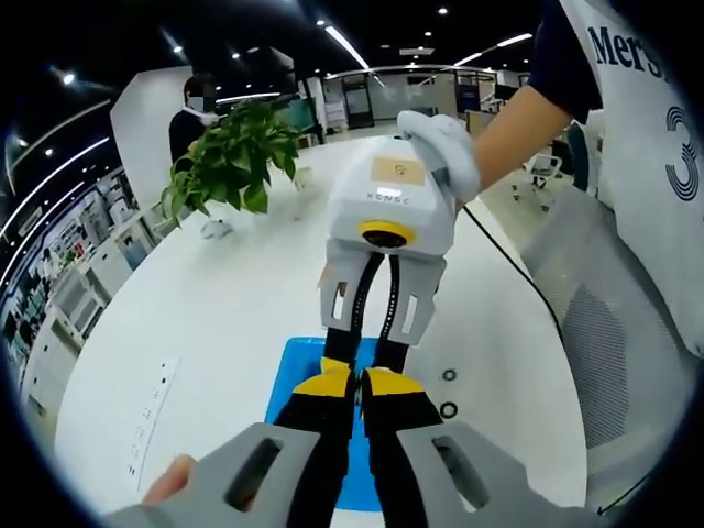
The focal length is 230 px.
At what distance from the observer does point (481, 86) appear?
399.0 cm

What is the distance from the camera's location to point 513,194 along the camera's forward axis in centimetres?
205.4

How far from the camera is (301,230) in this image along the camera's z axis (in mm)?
542

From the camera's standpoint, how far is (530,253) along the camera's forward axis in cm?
33.1

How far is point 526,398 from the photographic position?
17.5 cm

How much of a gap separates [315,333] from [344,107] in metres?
6.725

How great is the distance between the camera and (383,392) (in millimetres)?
87

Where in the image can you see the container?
(292, 385)

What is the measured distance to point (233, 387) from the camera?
0.247m

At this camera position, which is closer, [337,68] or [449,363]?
[449,363]

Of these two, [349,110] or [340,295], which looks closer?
[340,295]

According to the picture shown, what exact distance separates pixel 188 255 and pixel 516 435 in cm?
82.3

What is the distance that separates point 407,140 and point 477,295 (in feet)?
0.892

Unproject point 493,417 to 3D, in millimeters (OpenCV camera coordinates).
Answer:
(143, 159, 173)

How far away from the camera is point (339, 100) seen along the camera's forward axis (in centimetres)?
522.1

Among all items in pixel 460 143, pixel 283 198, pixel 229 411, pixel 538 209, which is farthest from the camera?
pixel 538 209

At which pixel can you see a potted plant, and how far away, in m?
[232,165], 0.419 m

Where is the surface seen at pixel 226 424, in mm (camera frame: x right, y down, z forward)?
(-162, 197, 204)

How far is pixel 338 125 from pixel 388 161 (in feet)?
22.324
